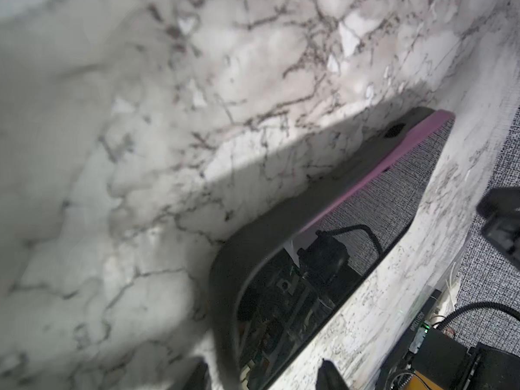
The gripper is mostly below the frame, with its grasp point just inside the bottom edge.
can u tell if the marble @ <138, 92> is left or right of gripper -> left
